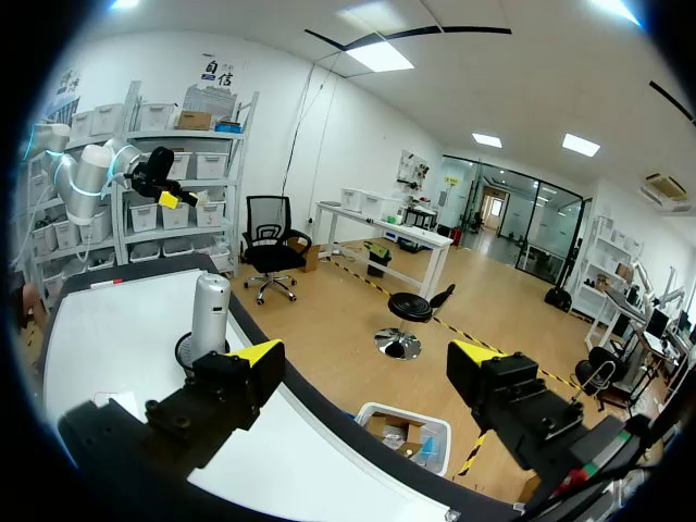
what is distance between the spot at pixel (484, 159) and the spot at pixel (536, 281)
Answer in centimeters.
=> 342.6 centimeters
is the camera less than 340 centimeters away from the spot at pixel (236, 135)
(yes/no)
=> Yes
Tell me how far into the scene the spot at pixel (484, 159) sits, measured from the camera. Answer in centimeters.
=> 509.7 centimeters
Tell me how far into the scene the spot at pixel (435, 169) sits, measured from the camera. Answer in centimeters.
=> 551.9 centimeters
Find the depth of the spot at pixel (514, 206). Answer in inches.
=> 194.9 inches
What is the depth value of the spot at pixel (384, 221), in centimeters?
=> 228.0 centimeters
